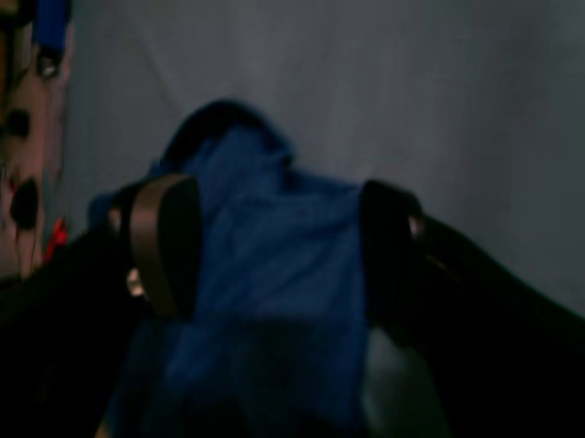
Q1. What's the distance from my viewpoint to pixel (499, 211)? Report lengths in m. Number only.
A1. 0.091

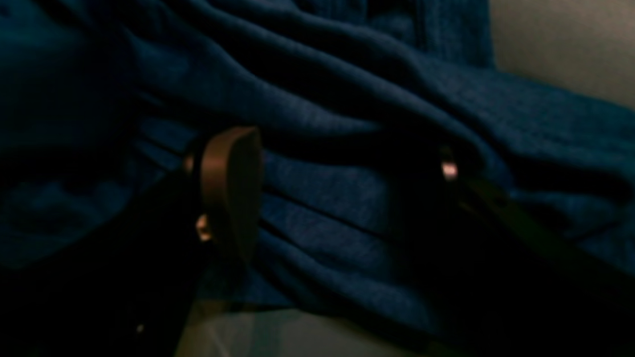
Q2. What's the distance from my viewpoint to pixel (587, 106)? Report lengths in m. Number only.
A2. 0.091

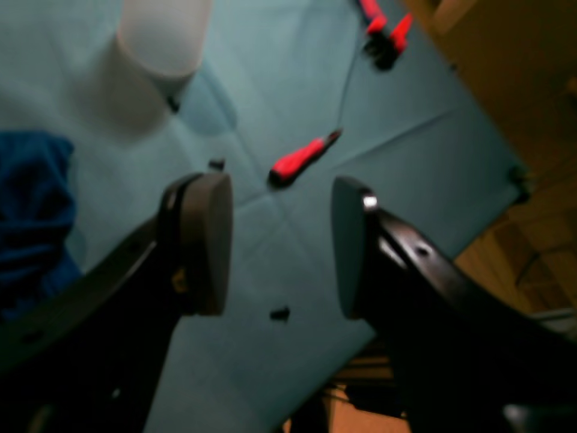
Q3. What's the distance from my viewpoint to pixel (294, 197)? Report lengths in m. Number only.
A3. 0.339

